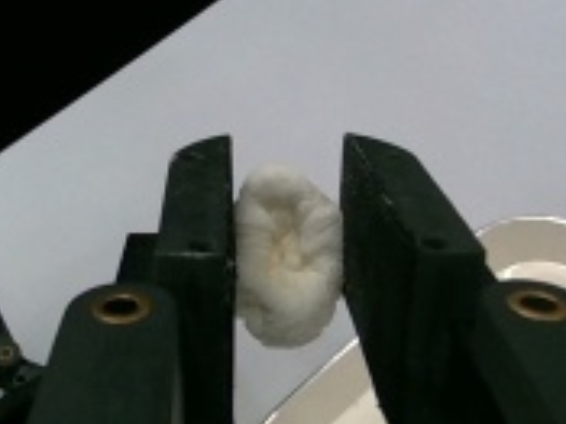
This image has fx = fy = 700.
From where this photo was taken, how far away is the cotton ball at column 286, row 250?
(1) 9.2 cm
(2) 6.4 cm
1
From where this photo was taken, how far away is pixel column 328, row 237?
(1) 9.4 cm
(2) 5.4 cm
1
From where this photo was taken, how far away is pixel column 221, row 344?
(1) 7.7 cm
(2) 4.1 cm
1
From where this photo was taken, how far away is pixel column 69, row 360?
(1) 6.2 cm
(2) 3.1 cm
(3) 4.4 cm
1
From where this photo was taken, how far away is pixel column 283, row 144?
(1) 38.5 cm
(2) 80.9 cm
1
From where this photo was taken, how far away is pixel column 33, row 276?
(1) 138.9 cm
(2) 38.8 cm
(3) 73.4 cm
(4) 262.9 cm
2
